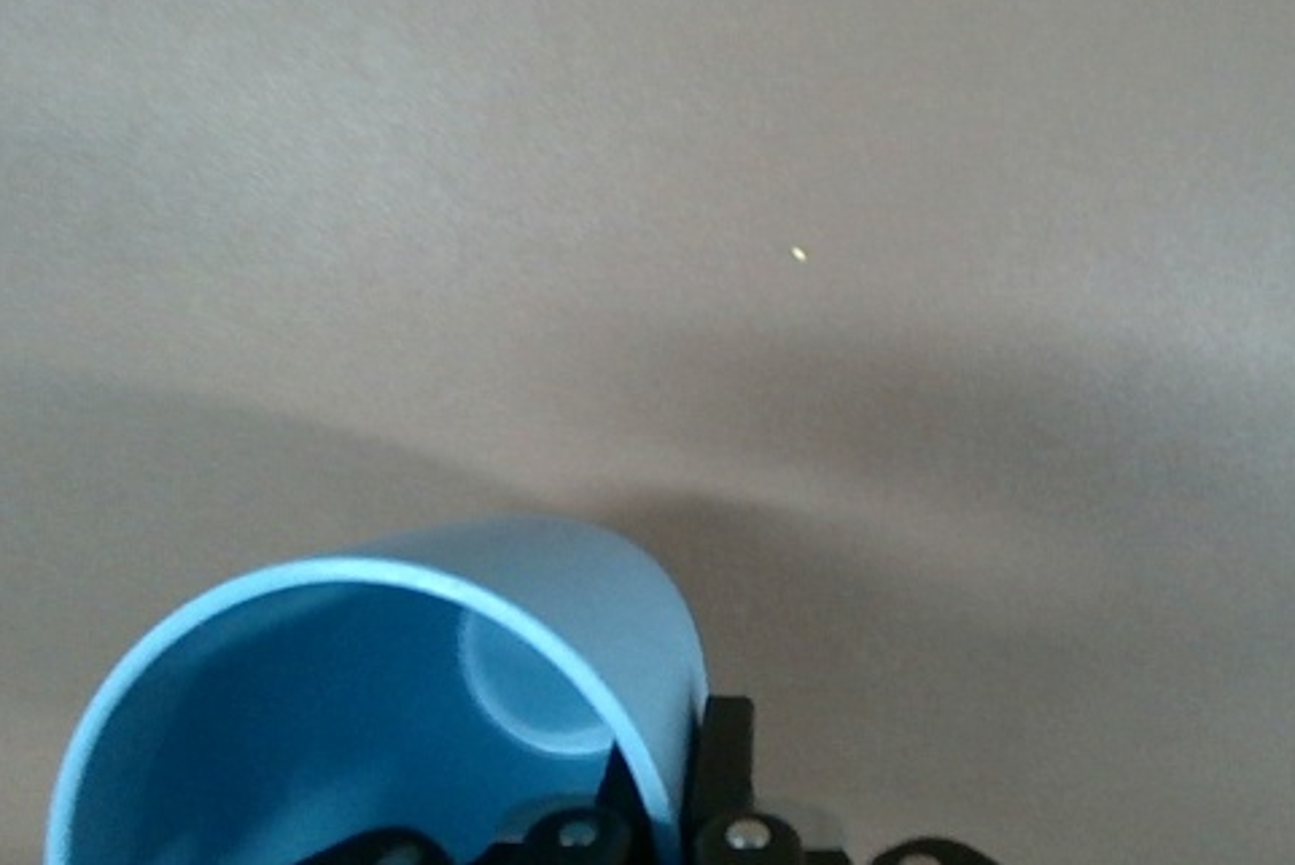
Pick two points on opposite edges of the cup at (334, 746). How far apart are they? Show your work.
Actual size ≈ 7.3 cm
Endpoints: (82, 718), (681, 785)
Apparent size = √((681 - 82)² + (785 - 718)²) = 603 px
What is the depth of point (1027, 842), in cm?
27.2
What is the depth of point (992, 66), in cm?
24.6
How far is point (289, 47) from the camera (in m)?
0.233
